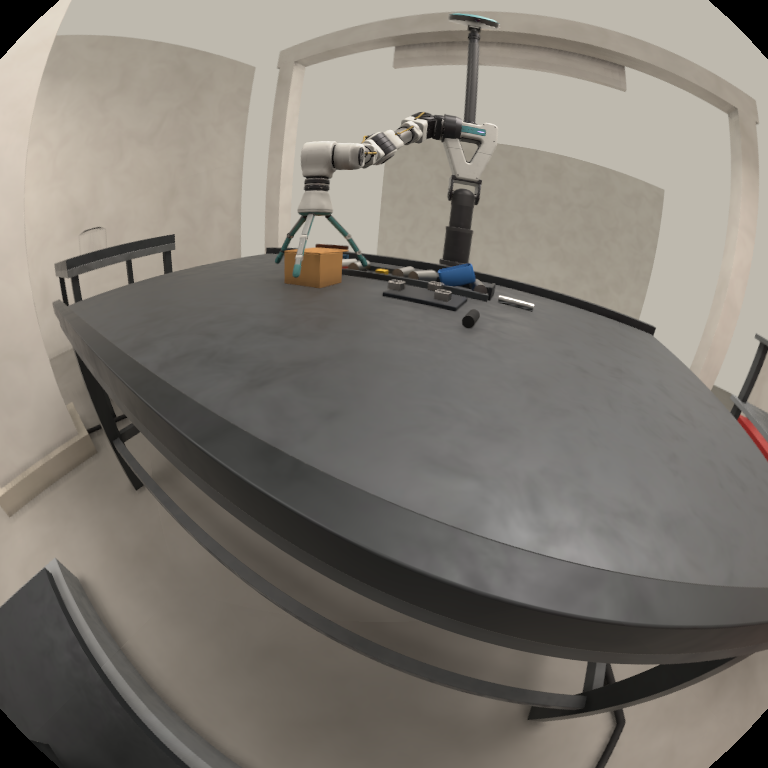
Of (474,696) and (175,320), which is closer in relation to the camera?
(175,320)

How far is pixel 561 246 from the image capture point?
5.748 m

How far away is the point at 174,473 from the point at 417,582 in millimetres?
1315

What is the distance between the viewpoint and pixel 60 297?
1659mm

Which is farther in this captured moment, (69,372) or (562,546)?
(69,372)

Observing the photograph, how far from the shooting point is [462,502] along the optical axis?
17.5 centimetres

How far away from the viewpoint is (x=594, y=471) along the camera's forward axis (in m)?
0.200

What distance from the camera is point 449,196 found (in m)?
1.081

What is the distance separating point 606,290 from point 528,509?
789.8 cm

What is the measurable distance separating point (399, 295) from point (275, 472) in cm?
51.6

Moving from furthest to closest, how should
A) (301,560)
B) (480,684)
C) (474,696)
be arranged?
(474,696)
(480,684)
(301,560)

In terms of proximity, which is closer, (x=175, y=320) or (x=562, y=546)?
(x=562, y=546)

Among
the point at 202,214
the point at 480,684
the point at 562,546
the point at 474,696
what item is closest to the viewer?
the point at 562,546

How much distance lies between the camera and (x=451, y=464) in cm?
20.5

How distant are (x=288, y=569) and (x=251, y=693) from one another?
16.50 inches

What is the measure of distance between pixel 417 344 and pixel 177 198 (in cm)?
390.6

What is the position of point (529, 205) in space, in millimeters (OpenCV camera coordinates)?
(3403, -4175, 5667)

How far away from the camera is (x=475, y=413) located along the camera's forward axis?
264 millimetres

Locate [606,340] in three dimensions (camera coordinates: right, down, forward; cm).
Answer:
(50.8, -9.9, 55.8)

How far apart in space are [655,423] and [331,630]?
0.643 m

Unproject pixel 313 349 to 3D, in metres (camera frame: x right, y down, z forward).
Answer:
(-0.084, -0.041, 0.355)

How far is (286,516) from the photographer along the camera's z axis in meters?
0.133

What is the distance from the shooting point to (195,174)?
2.569 metres
